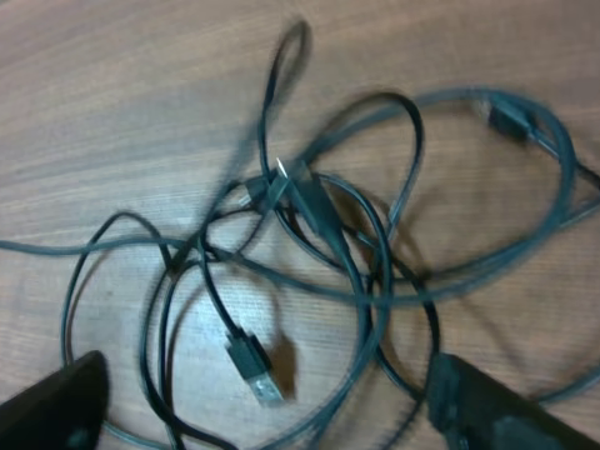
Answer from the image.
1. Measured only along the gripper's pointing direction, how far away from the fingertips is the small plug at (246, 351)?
Something like 2.4 in.
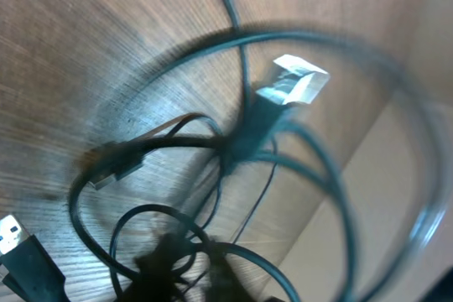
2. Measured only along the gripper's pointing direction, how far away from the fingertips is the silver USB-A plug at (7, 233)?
Something like 0.8 in.
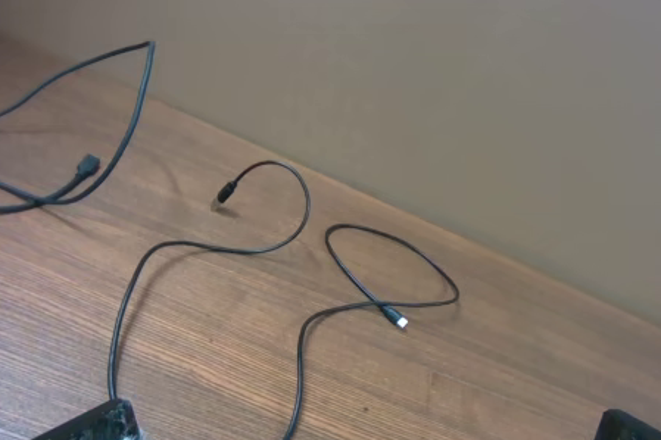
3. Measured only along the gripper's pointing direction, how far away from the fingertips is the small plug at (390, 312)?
Something like 11.7 in.
